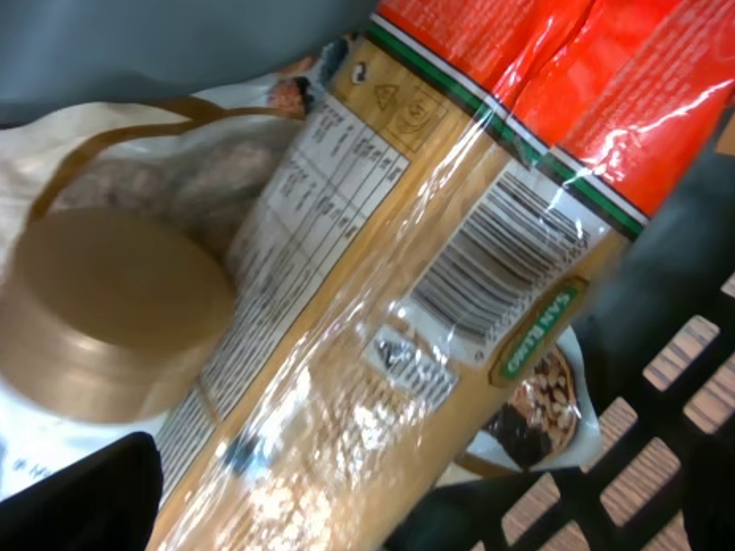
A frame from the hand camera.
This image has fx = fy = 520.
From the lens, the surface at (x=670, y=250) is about 0.158 m away.
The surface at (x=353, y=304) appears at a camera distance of 0.113 m.
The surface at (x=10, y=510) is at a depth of 0.070 m.
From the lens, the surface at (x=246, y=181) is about 0.157 m away.
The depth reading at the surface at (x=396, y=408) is 0.116 m.
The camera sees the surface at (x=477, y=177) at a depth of 0.100 m.
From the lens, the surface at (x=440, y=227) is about 0.105 m away.
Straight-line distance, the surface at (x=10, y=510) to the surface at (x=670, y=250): 0.173 m.
